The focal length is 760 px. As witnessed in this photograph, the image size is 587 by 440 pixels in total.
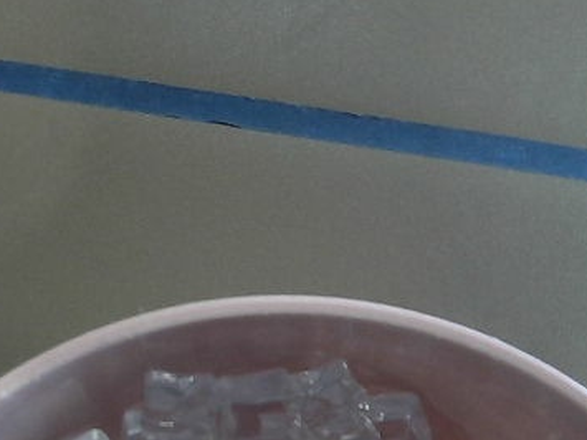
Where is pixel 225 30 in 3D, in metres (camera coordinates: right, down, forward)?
(-0.022, -0.060, 0.248)

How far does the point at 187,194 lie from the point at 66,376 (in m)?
0.10

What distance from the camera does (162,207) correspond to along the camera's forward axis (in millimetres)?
241

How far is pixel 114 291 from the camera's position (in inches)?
9.30

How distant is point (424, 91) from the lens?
0.25 metres

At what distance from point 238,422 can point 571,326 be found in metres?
0.12

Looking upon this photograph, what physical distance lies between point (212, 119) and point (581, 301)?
0.13 meters

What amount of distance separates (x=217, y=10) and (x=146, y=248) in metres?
0.08

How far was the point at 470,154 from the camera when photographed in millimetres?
253

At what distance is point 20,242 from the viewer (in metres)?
0.23

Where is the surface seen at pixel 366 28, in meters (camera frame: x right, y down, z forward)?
(0.023, -0.061, 0.254)

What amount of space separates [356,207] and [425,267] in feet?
0.10

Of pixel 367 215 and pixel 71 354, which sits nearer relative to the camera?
pixel 71 354

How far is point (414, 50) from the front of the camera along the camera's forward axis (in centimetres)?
25.5

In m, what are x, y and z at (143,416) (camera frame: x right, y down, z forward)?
(-0.038, 0.050, 0.188)

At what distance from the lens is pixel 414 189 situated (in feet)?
0.82

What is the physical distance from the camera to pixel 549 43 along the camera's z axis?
260 millimetres

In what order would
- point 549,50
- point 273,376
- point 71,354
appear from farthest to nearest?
point 549,50
point 273,376
point 71,354

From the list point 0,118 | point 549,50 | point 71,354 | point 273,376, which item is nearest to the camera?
point 71,354

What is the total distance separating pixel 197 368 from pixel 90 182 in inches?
3.35

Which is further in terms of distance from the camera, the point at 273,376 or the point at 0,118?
the point at 0,118

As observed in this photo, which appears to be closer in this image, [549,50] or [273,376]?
[273,376]

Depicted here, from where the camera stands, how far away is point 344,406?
7.68 inches
